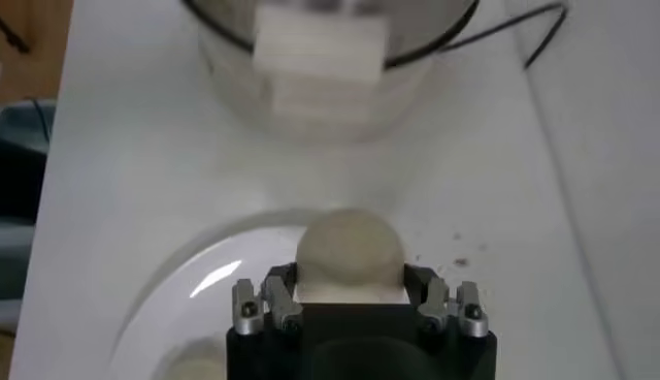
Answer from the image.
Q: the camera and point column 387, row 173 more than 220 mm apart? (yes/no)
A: yes
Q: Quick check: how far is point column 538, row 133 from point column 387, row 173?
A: approx 217 mm
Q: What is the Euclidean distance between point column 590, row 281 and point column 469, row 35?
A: Somewhere around 356 mm.
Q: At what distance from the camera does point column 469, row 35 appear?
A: Looks like 481 mm.
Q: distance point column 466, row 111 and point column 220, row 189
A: roughly 325 mm
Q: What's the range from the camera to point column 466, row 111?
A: 442 mm, roughly.
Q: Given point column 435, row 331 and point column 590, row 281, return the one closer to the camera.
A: That would be point column 435, row 331.
